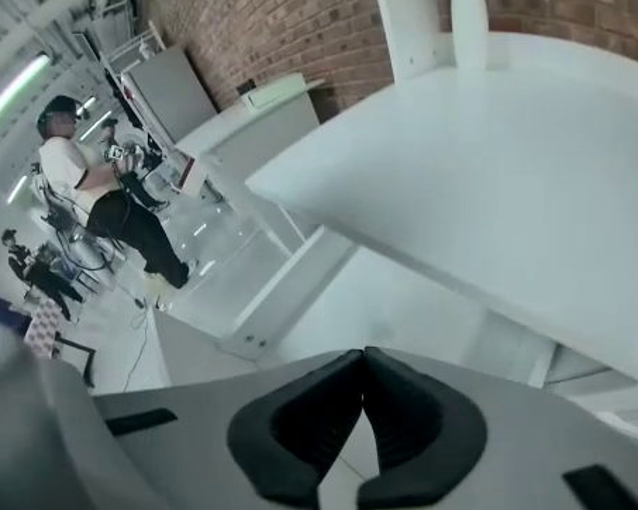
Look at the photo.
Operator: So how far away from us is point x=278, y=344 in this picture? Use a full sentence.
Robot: Measured from the camera, point x=278, y=344 is 33.4 cm away.
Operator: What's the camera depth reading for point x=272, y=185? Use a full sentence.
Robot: Looking through the camera, point x=272, y=185 is about 22.3 cm away.
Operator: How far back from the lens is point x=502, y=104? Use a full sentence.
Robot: The depth of point x=502, y=104 is 16.8 cm.
